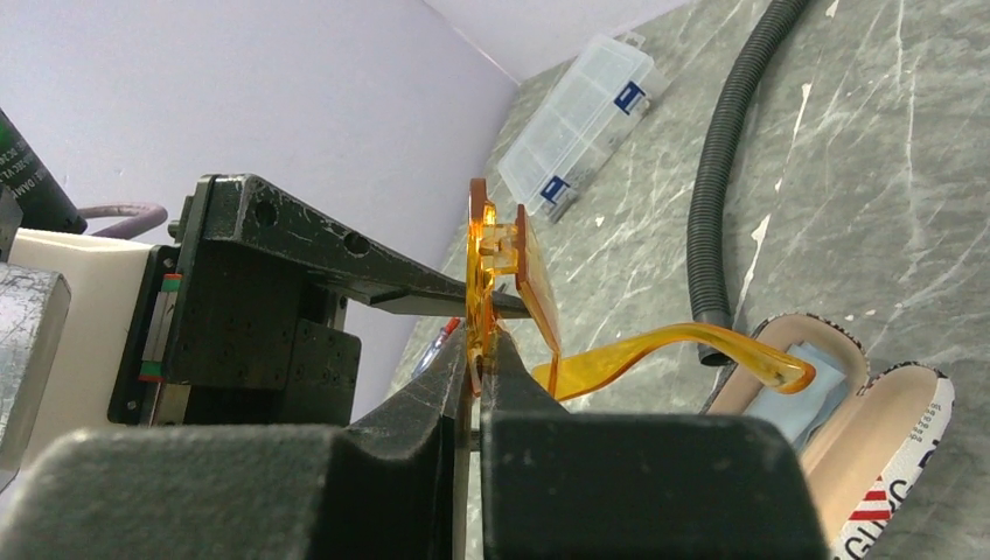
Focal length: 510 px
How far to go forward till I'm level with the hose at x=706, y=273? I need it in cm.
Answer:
15.1 cm more.
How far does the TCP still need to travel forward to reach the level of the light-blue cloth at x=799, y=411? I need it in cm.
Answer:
4.1 cm forward.
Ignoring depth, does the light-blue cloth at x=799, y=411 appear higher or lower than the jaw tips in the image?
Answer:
In the image, the light-blue cloth at x=799, y=411 appears lower than the jaw tips.
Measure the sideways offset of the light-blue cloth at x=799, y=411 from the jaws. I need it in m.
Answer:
Approximately 0.168 m right.
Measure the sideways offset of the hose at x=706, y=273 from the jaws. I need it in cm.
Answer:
Maybe 14.8 cm right.
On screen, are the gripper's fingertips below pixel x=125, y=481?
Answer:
No.
